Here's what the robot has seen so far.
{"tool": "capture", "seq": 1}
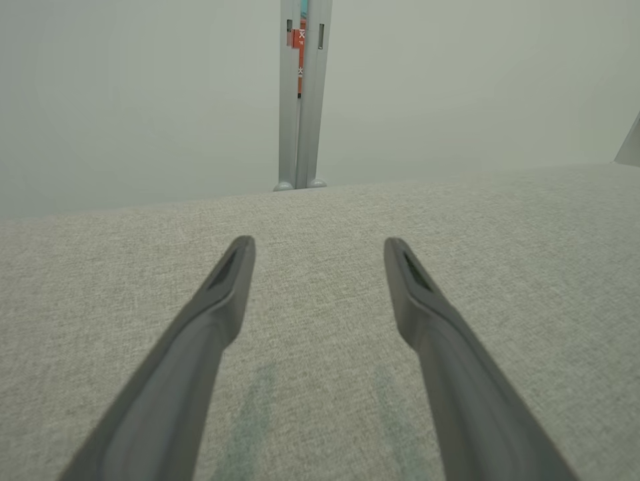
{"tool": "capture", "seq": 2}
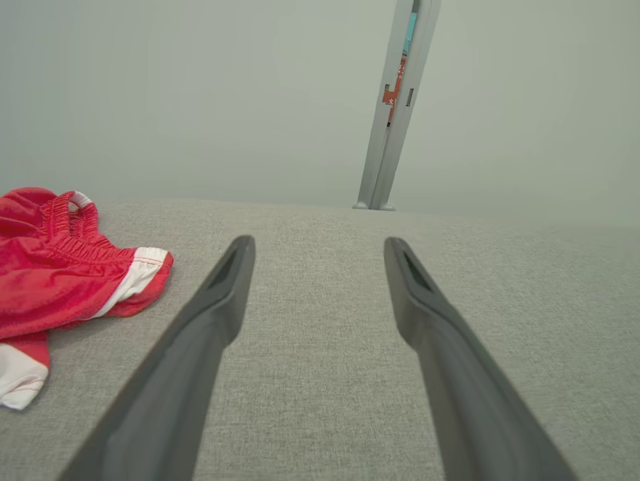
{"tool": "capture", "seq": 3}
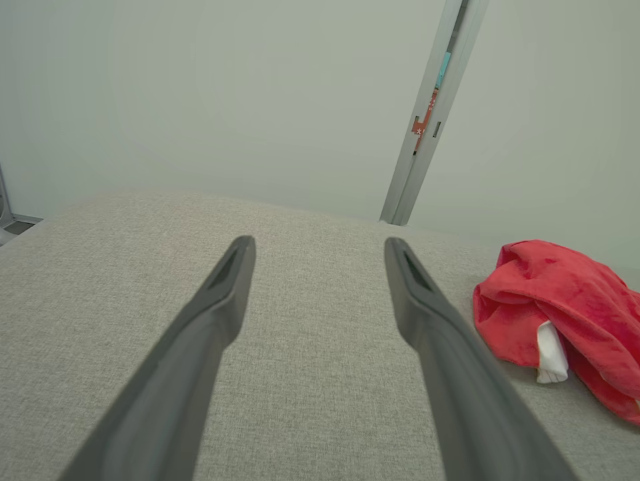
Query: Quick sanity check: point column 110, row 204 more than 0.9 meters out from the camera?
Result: nope
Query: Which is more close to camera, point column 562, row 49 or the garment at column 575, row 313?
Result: the garment at column 575, row 313
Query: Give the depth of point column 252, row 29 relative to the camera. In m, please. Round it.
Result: about 0.62 meters
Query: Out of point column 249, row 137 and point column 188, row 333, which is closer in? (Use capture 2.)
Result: point column 188, row 333
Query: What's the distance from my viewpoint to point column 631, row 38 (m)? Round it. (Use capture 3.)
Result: about 0.63 meters
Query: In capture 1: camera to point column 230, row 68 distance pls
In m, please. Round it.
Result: about 0.47 meters
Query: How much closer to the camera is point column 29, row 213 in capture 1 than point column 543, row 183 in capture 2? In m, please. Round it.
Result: 0.32 meters
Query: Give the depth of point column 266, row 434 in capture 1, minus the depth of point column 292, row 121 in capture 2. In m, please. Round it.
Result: -0.54 meters
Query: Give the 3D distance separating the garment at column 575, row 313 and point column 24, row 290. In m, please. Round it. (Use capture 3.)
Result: about 0.44 meters
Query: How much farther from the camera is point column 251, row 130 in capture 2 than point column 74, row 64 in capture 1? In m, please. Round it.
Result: 0.25 meters
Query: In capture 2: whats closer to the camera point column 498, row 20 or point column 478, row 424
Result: point column 478, row 424
